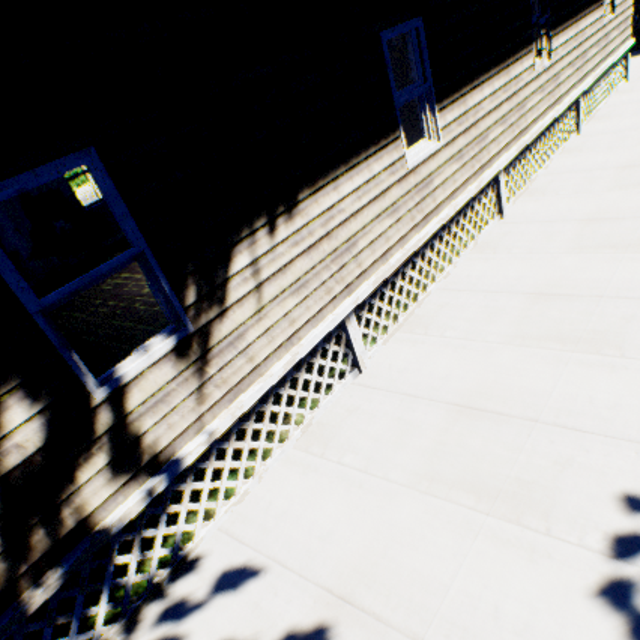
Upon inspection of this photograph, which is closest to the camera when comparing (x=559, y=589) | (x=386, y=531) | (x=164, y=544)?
(x=559, y=589)

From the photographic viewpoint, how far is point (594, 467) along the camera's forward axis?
4.06 metres

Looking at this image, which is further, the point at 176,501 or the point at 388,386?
the point at 388,386

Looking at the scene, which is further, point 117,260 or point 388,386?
point 388,386

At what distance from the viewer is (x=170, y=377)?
171 inches

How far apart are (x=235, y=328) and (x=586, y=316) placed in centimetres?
439

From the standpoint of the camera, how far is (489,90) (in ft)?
27.8

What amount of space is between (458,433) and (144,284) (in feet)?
23.0

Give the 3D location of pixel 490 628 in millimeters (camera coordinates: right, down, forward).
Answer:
(1243, 2246, 3179)

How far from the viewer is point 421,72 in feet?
23.3

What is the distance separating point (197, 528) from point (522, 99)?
937cm

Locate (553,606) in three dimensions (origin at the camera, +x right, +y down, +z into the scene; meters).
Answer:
(1.70, 2.08, 3.17)

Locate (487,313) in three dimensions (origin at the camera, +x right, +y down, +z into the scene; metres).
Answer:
(2.40, -0.07, 6.79)

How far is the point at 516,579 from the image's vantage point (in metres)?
3.43

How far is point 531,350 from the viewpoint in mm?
5763

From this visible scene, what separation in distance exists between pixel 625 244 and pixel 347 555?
627cm

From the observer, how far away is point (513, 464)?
4.37 m

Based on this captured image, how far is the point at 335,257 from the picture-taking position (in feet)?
19.3

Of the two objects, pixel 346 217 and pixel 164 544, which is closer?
pixel 164 544

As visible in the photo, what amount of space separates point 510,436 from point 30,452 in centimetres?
422

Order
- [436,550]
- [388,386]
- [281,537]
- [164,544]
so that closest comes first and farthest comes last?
1. [436,550]
2. [281,537]
3. [164,544]
4. [388,386]

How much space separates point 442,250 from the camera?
7959 millimetres

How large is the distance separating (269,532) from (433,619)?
1863mm
